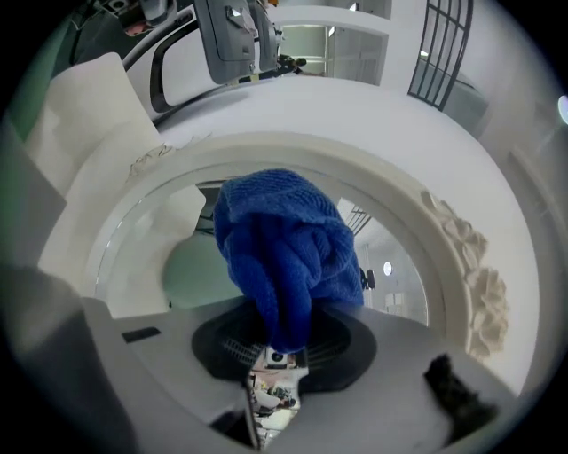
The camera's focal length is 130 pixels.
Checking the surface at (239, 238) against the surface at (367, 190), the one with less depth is the surface at (239, 238).
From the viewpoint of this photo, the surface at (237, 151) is 188 mm away.
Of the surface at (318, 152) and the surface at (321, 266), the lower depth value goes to the surface at (321, 266).
